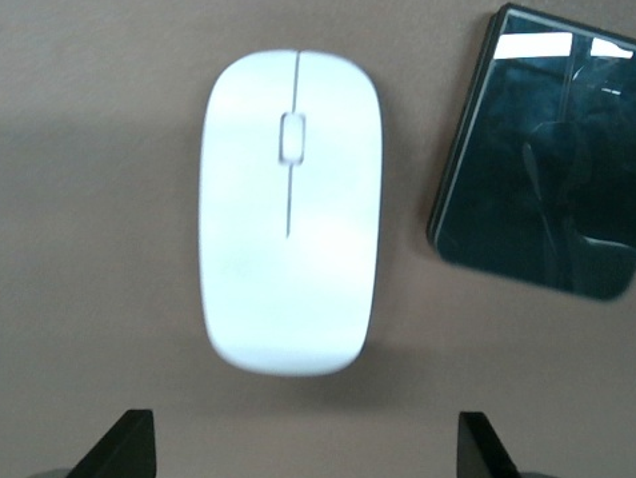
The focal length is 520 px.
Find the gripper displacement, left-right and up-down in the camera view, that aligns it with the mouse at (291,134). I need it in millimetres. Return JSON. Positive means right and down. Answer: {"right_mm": -3, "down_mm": -96}
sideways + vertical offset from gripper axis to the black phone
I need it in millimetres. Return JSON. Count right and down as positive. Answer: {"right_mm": 86, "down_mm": -101}
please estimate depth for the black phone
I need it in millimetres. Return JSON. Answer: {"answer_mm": 162}
